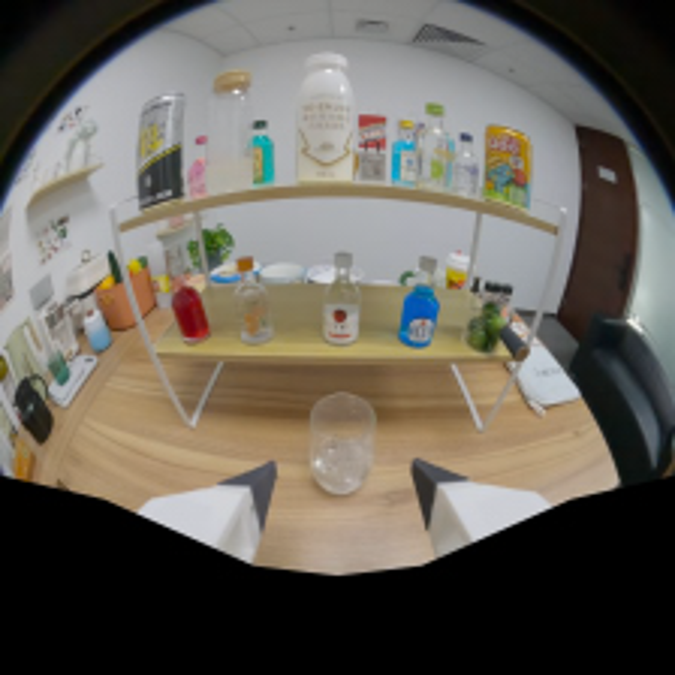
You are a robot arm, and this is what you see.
Check whether pixel (224, 239) lies at a greater depth than the blue-liquid bottle at pixel (420, 311). Answer in JSON.
Answer: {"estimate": true}
If you measured straight from the large white bottle at pixel (326, 122) to the red label at pixel (342, 305) with a ruler, what would you get (cm)? Answer in JSON.
Answer: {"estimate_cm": 17.8}
The red label at pixel (342, 305) — depth (cm)? Answer in JSON.
Answer: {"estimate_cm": 26.1}
is the small orange-capped bottle at pixel (254, 305) closer than 50 cm to the camera
Answer in JSON.
Answer: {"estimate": true}
how about the red-liquid bottle at pixel (188, 302), is it farther than 60 cm from the camera
Answer in JSON.
Answer: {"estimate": false}
Would pixel (203, 405) be more than 20 cm from the camera in this shot? Answer in JSON.
Answer: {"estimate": true}
Give me the range from the camera to the wooden table at pixel (167, 444). Answer in cm. Answer in JSON.
Answer: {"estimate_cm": 33.3}
